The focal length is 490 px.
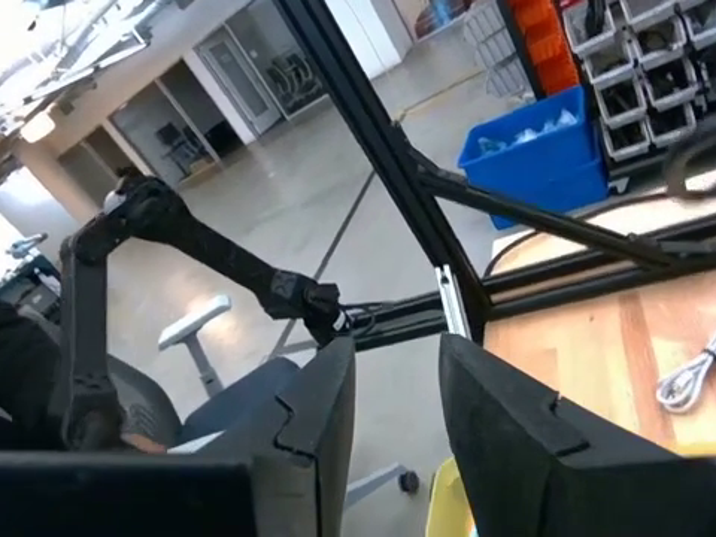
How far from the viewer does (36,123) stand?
5405 millimetres

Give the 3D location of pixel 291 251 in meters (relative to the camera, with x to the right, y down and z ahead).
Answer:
(-0.508, -0.131, 3.664)

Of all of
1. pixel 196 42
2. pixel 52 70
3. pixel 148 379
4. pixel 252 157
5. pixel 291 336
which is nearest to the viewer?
pixel 148 379

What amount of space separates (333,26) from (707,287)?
0.477 meters

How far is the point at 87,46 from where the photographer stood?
514.1 cm

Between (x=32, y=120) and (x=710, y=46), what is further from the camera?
(x=32, y=120)

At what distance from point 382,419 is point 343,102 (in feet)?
5.041

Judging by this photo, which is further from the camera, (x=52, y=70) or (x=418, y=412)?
(x=52, y=70)

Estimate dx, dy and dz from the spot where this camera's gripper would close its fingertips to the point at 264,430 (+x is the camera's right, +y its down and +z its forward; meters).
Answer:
(-0.020, 0.002, -0.047)

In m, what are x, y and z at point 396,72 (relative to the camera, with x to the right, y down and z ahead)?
(0.447, -2.315, 5.667)

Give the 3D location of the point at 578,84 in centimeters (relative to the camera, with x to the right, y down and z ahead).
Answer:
(99.7, -83.6, 218.6)

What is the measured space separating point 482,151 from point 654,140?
758 millimetres

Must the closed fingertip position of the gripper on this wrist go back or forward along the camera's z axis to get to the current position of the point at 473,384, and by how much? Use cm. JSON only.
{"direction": "back", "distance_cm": 2.7}

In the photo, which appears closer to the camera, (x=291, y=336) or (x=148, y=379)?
(x=148, y=379)

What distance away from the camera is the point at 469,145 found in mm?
2406

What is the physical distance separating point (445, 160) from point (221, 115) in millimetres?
3988

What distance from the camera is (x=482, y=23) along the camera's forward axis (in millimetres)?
2348

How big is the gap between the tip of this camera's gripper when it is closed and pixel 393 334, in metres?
0.623

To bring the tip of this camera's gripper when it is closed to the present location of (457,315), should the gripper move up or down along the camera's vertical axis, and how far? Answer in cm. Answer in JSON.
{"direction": "down", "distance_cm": 3.9}

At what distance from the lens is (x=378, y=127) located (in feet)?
1.723

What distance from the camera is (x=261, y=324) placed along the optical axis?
3.098 m

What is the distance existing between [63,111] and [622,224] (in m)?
6.432

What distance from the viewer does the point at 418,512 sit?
1.445 metres

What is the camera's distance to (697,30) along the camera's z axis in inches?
67.04

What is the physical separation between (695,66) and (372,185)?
239.0cm

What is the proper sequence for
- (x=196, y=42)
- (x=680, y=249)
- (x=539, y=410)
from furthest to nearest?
(x=196, y=42) → (x=680, y=249) → (x=539, y=410)

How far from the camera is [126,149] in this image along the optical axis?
19.425 ft
